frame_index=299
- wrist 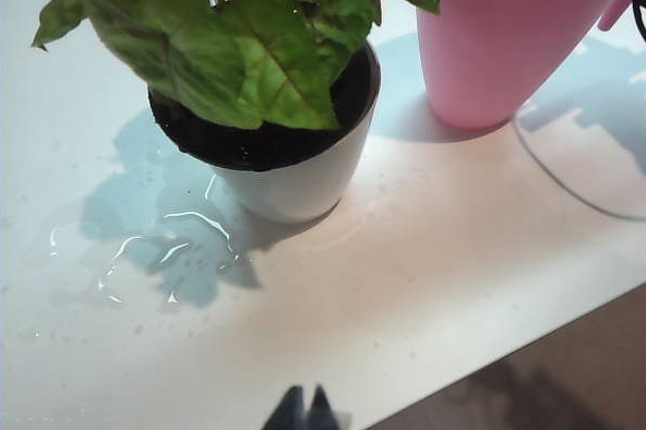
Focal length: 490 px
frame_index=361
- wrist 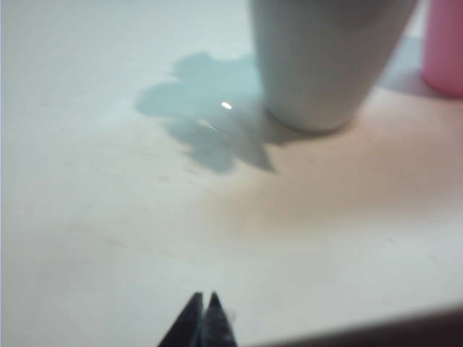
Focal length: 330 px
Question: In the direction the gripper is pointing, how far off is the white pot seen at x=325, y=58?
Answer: ~0.171m

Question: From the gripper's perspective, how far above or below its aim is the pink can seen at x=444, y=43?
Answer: 0.037m up

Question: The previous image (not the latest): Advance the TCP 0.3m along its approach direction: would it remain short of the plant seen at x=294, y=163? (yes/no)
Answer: No

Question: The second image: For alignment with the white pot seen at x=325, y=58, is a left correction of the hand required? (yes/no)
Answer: No

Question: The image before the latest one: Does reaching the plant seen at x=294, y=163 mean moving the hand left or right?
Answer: Left

